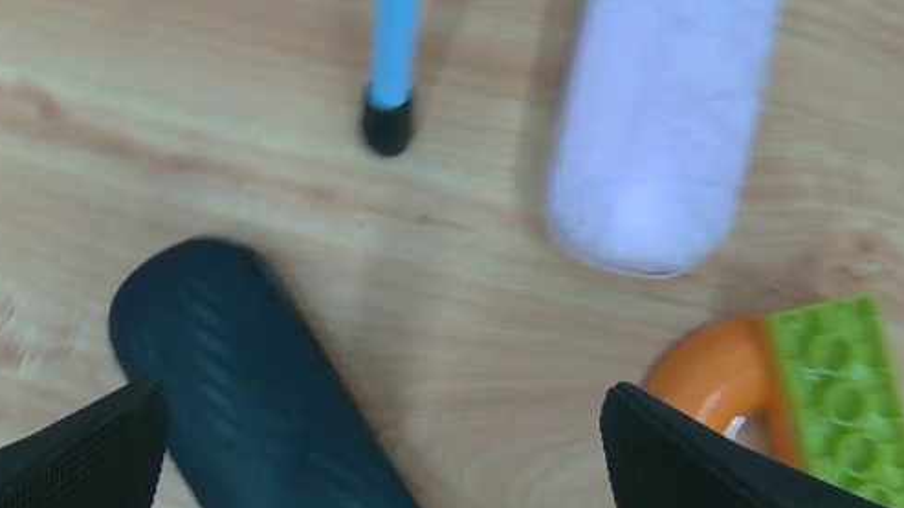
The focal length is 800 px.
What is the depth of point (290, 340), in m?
0.264
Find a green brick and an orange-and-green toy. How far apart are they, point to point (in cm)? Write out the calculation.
Green brick: pixel (829, 338), depth ≈ 24.3 cm
Orange-and-green toy: pixel (793, 369), depth ≈ 24.3 cm
Offset across the image ≈ 1.5 cm
Depth offset = 24.3 − 24.3 = 0.0 cm
Straight-line distance = √(offset across the image² + depth offset²) = √(1.5² + 0.0²) = 1.5 cm
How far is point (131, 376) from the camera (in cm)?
26.5
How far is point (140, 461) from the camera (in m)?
0.137
